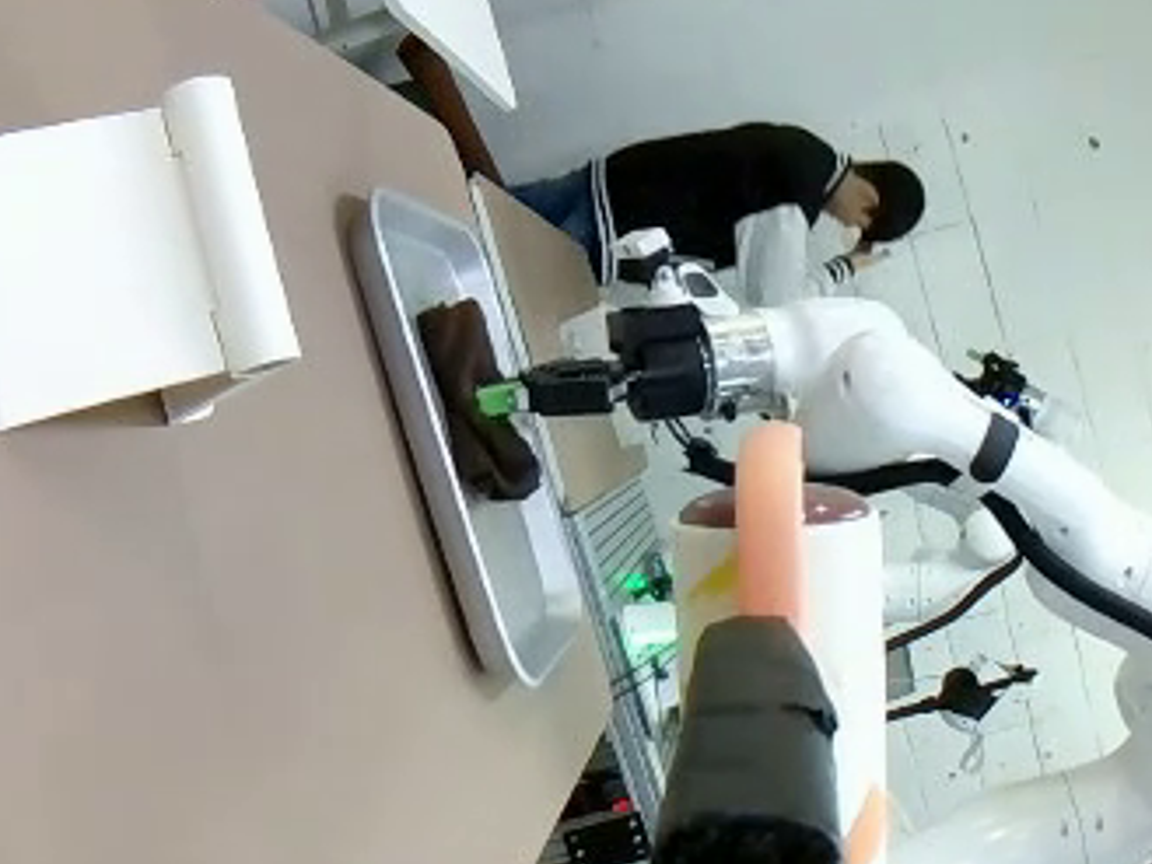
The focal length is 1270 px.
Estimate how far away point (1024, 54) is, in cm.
360.5
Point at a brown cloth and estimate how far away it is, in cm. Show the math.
Location: (495, 463)
Endpoints: (438, 309), (509, 499)
Size in the image = sqrt((509 - 438)^2 + (499 - 309)^2) = 203 px
Real size: about 15.4 cm
Depth = focal length * real size / size in the image = 1270 * 15.4 / 203 = 96.3 cm
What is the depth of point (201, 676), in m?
0.48
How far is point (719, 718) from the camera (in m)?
0.13
